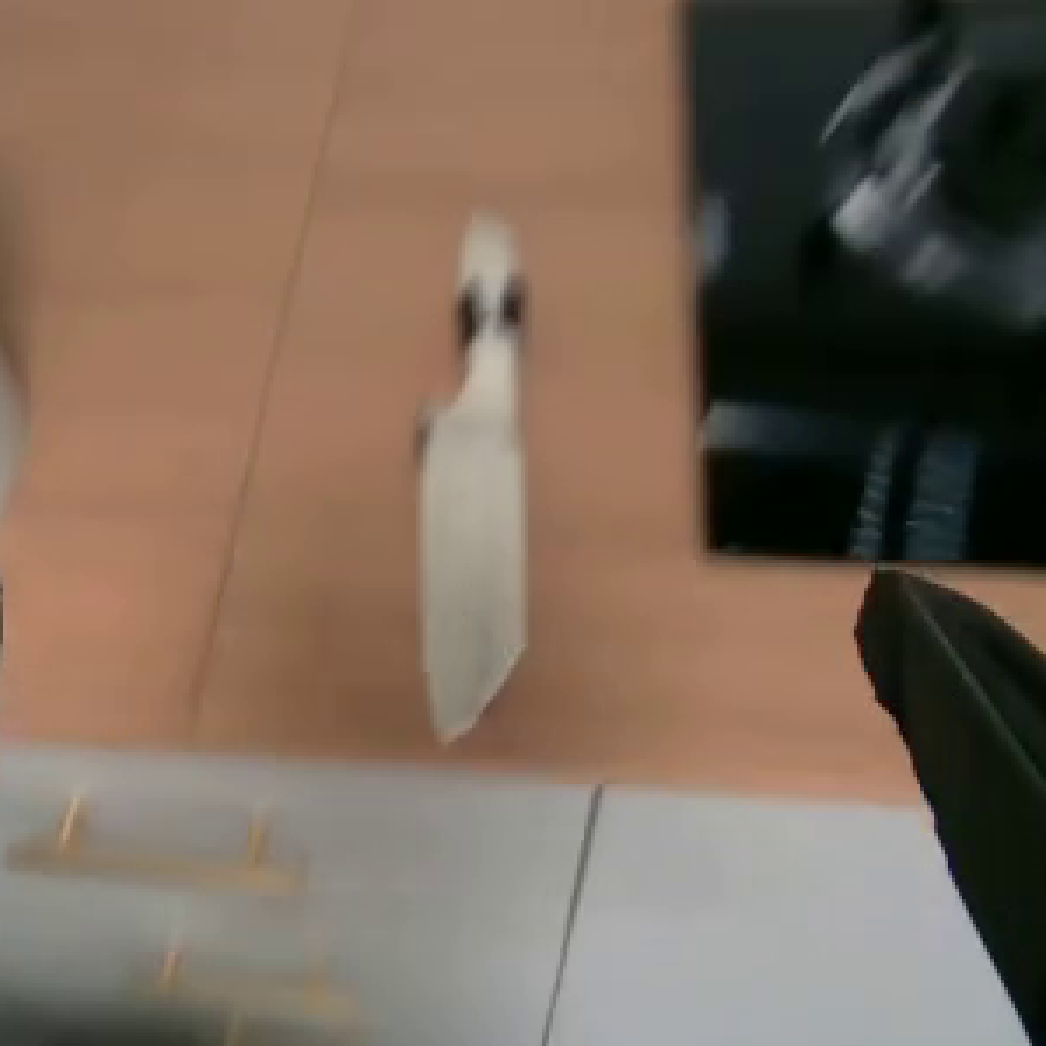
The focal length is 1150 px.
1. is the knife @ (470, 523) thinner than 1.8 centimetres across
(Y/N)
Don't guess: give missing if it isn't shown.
N
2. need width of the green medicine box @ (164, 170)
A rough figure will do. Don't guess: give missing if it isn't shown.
missing
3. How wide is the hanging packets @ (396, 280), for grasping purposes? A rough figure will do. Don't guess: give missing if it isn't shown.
missing
